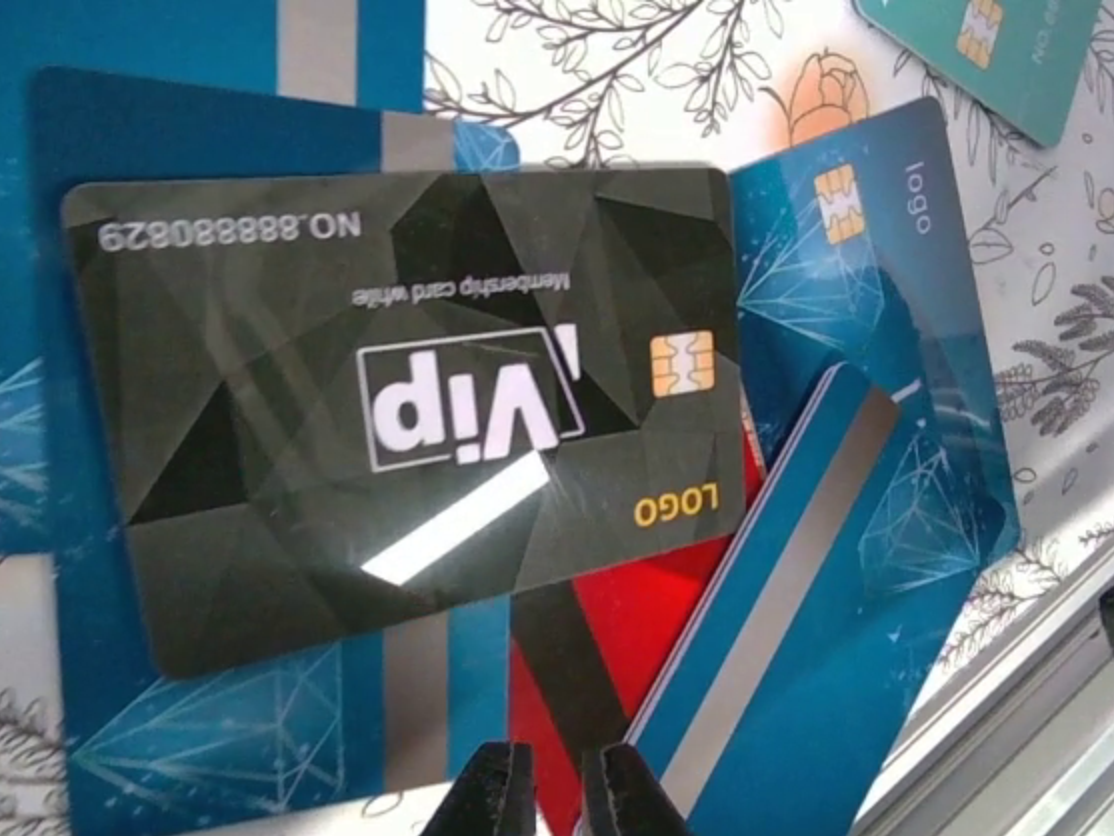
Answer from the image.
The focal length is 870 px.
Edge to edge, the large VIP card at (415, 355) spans 5.4 centimeters.
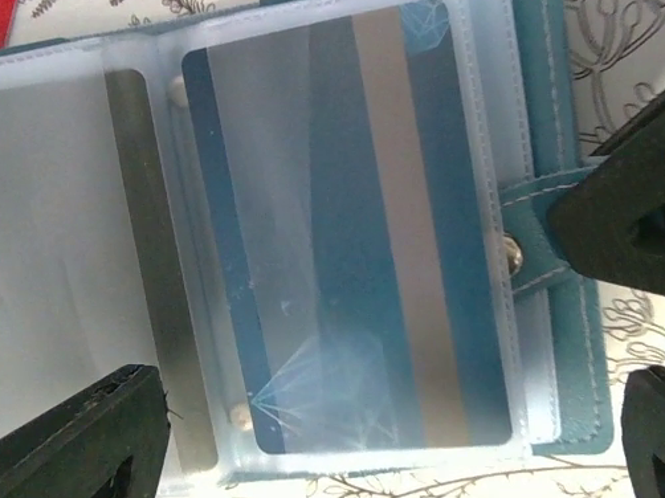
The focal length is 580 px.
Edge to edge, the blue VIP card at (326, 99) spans 5.3 centimeters.
